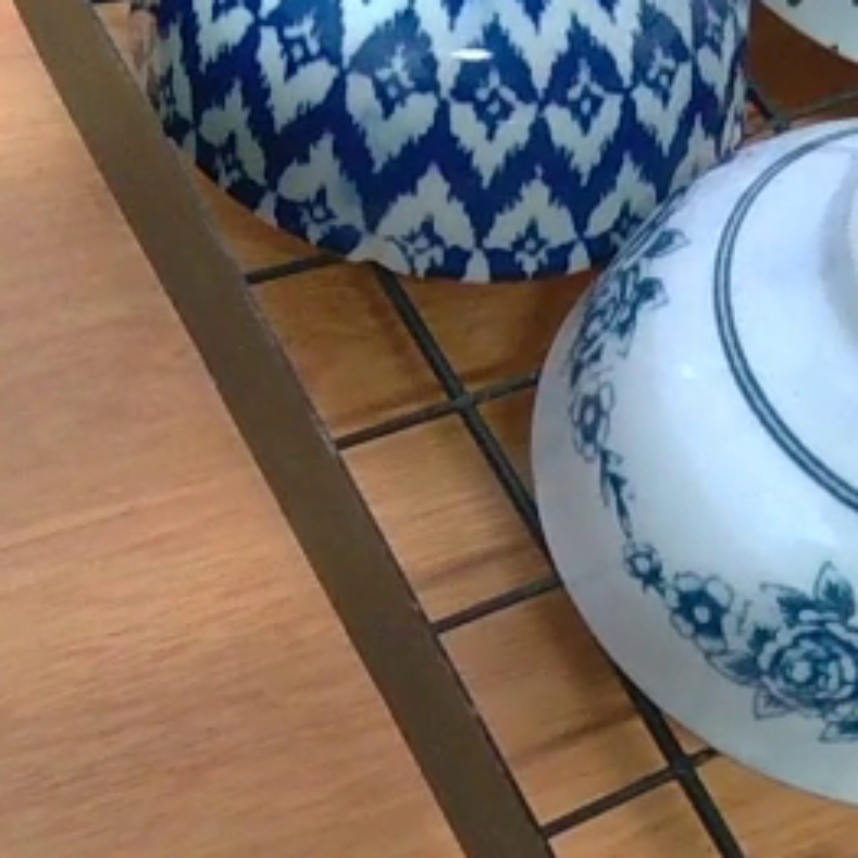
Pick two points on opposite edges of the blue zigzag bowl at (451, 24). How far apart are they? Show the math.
True size ≈ 10.2 cm
Opposite edges: (148, 55), (745, 55)
Size in the image = 745 - 148 = 597 px
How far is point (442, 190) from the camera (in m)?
0.205
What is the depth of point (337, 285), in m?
0.243
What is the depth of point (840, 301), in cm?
16.4
